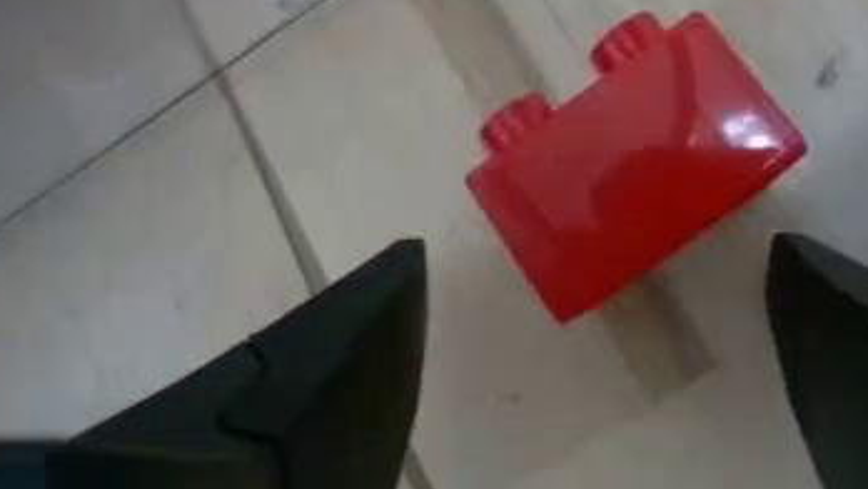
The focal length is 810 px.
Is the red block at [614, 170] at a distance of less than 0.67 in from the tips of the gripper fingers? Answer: No.
